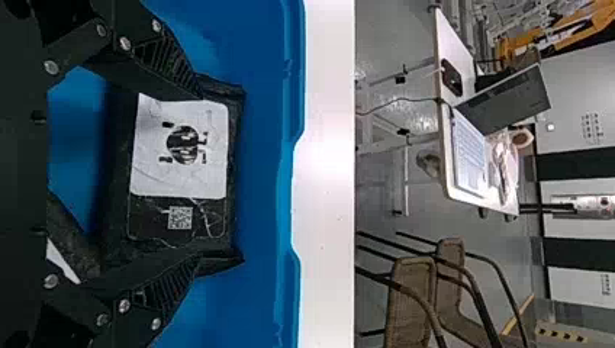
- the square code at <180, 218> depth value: 19.3 cm
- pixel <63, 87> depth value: 18.0 cm
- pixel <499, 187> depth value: 134.4 cm
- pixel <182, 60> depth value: 15.0 cm
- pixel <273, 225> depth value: 21.2 cm
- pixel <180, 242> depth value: 19.2 cm
